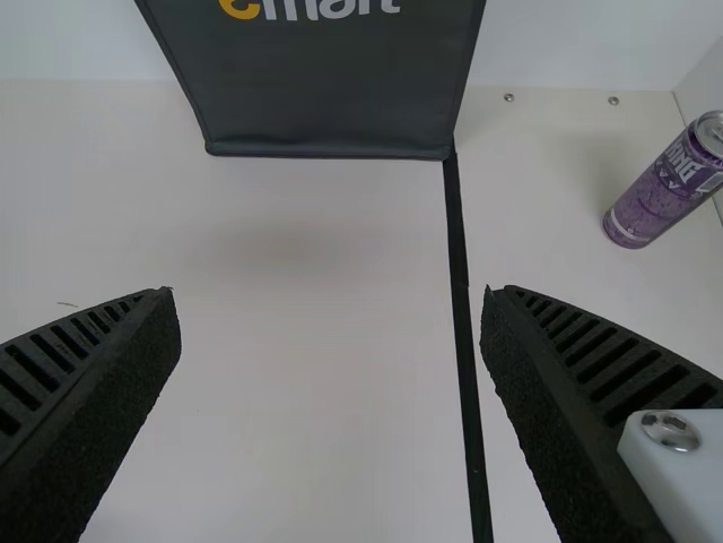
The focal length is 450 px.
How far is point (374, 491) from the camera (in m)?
0.390
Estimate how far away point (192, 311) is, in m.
0.455
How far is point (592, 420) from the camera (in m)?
0.069
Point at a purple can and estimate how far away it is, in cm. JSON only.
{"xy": [684, 178], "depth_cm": 39.2}
